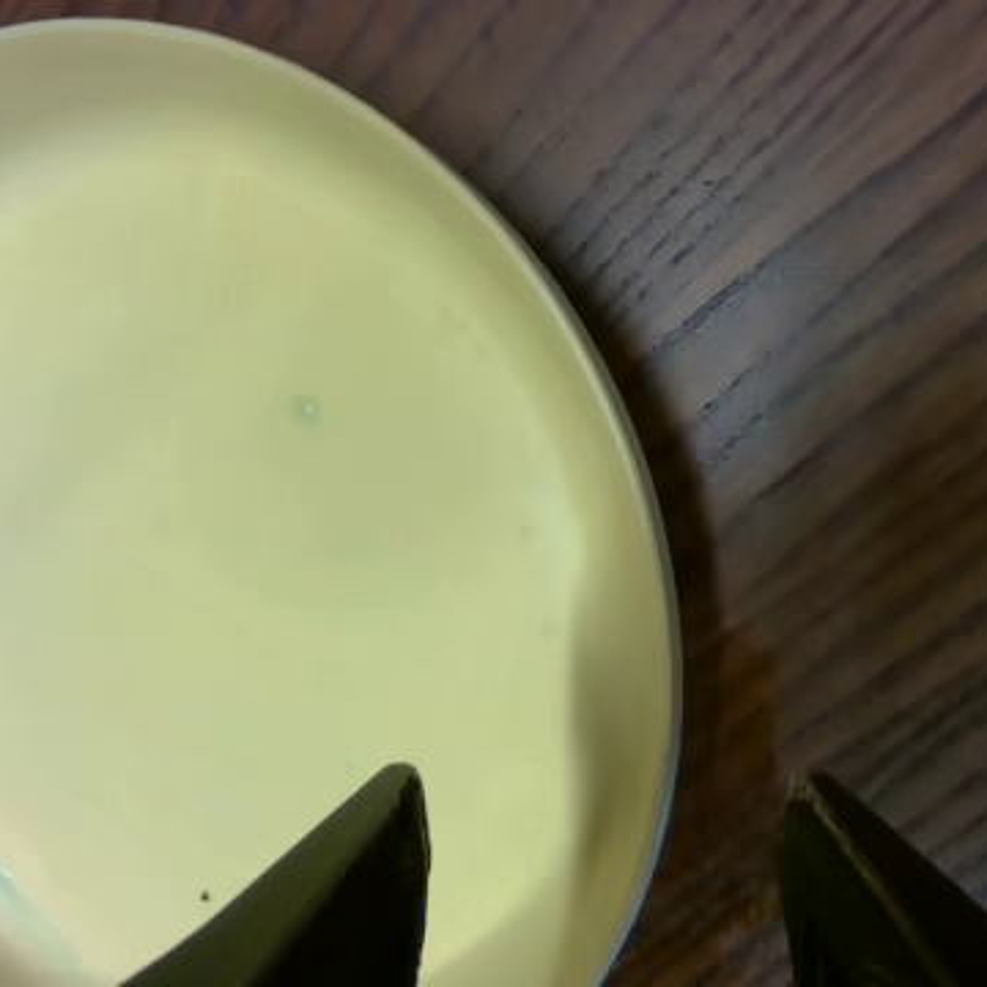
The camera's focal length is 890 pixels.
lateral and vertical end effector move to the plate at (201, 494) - left by 7 cm, up by 1 cm
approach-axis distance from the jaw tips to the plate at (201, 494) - 7 cm
